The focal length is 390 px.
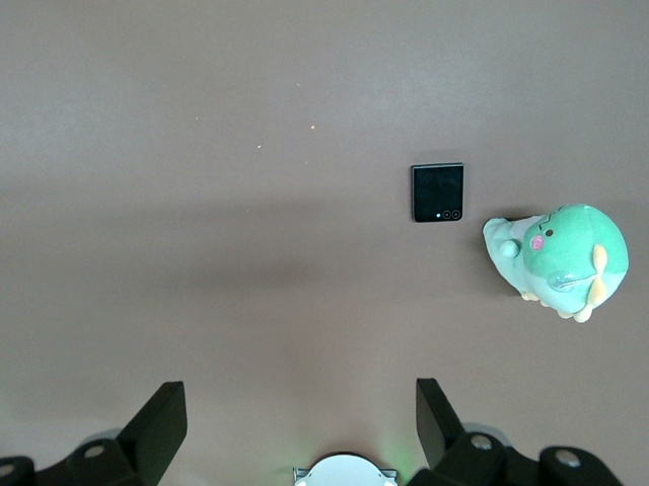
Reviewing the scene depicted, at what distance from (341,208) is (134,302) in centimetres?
37.8

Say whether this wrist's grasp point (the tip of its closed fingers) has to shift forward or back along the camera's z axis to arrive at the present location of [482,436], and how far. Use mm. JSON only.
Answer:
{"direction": "back", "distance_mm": 57}

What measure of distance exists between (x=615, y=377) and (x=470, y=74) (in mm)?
538

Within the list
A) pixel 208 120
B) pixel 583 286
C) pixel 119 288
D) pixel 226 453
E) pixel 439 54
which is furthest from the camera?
pixel 226 453

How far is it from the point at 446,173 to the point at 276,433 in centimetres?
53.2

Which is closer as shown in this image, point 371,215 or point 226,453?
point 371,215

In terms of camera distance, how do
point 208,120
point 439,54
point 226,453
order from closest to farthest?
point 439,54 < point 208,120 < point 226,453

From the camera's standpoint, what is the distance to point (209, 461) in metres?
0.72

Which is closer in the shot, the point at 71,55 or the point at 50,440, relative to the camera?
the point at 71,55

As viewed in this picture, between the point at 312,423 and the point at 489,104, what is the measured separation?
0.59 meters

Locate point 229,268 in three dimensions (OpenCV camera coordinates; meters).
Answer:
(-0.155, 0.039, 0.624)

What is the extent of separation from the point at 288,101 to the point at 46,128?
367 millimetres

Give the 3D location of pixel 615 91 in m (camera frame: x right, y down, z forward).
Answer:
(0.390, -0.208, 0.527)

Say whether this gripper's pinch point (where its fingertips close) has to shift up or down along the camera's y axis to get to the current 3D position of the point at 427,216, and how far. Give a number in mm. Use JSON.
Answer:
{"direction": "up", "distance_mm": 101}

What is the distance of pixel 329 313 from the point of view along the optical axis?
63.4cm

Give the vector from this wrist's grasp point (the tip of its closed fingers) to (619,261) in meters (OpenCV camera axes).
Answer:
(0.316, -0.042, 0.243)

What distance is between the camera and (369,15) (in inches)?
20.54

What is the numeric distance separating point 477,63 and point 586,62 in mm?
144

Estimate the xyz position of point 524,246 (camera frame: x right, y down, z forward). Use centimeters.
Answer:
(23.8, 0.2, 47.1)

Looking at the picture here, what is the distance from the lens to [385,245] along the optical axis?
1.971 feet

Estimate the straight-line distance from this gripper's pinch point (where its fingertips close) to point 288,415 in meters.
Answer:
0.58

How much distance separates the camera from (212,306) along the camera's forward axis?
0.64 m

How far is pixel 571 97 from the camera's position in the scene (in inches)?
20.95

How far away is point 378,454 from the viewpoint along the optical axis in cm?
70.0

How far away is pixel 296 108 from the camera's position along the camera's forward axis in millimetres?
557

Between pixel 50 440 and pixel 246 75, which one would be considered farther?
pixel 50 440

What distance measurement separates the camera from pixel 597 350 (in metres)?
0.62
